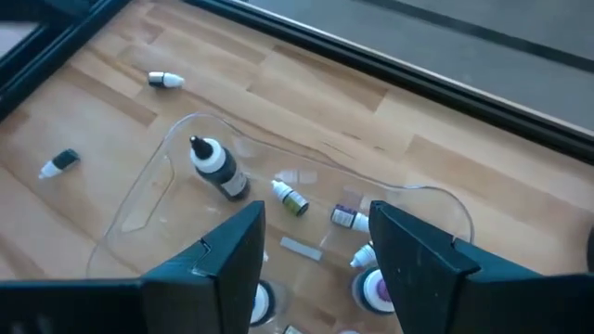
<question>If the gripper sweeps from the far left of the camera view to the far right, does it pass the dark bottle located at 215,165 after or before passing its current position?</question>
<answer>Before</answer>
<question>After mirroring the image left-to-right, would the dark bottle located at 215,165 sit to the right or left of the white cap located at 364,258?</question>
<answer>Right</answer>
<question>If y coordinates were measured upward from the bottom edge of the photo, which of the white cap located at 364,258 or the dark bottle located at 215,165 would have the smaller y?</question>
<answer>The white cap</answer>
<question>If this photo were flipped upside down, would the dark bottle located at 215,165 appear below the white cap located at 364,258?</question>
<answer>Yes</answer>
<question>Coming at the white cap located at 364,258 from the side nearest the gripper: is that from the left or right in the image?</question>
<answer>Left</answer>
